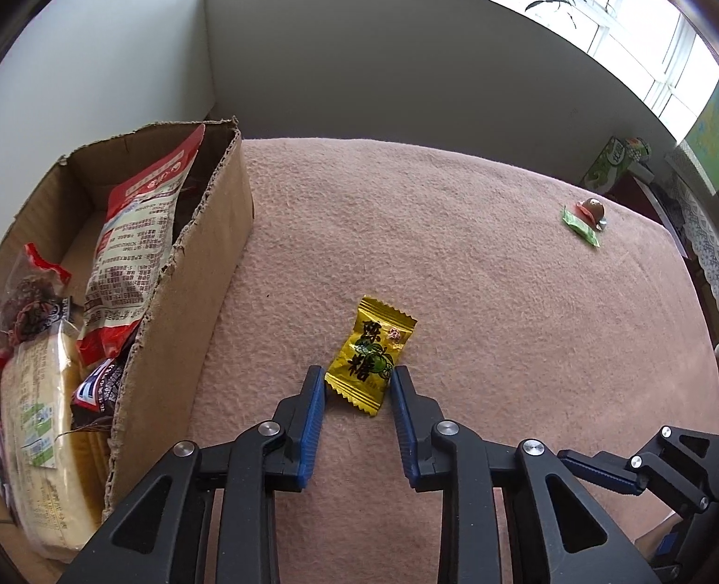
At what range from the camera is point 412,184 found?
18.9cm

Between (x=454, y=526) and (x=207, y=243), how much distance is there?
0.362ft

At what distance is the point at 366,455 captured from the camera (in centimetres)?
10.4

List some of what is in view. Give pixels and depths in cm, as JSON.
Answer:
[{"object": "brown round sweet", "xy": [592, 208], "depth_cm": 20.8}, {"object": "yellow candy", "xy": [370, 354], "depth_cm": 11.6}, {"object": "cardboard box", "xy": [200, 288], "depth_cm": 9.4}]

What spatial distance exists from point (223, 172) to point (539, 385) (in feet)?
0.582

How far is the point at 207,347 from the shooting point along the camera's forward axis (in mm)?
114

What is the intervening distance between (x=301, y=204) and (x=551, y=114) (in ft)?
2.484

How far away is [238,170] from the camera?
0.352 ft

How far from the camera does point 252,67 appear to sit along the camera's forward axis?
423 millimetres

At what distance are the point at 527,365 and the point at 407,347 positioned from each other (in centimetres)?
7.0

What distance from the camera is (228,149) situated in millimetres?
94

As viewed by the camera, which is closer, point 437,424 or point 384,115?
point 437,424

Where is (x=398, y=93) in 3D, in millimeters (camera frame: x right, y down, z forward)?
(84, -430, 512)

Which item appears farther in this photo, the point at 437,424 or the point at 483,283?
the point at 483,283

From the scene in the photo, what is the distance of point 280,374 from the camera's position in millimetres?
117

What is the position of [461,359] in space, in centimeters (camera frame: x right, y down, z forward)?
(4.9, 3.3, 13.0)

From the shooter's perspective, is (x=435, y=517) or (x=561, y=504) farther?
(x=435, y=517)

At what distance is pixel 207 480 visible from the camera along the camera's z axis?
59 millimetres
